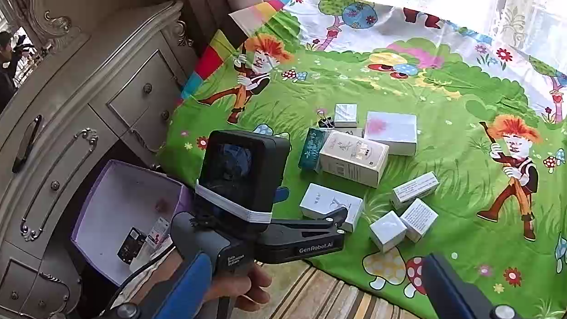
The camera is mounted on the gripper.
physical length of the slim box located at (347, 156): 100 millimetres
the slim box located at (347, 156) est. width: 67 millimetres
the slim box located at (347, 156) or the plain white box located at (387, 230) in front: the plain white box
